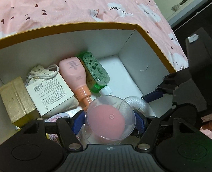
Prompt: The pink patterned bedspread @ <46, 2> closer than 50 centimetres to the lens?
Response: yes

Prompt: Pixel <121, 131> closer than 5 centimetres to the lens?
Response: no

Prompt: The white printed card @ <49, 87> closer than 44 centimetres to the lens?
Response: yes

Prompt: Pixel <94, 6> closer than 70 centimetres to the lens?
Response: yes

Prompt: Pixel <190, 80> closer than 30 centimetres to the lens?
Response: yes

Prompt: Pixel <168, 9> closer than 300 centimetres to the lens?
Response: yes

